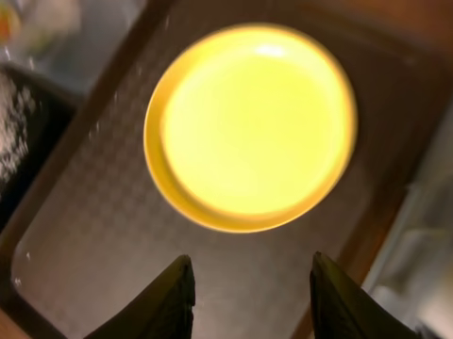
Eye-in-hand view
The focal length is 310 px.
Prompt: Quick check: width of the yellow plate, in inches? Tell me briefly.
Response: Something like 7.4 inches.

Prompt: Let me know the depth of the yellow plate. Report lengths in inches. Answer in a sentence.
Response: The camera is 11.3 inches from the yellow plate.

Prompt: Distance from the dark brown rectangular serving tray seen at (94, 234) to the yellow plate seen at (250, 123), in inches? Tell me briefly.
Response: Roughly 7.4 inches in a straight line.

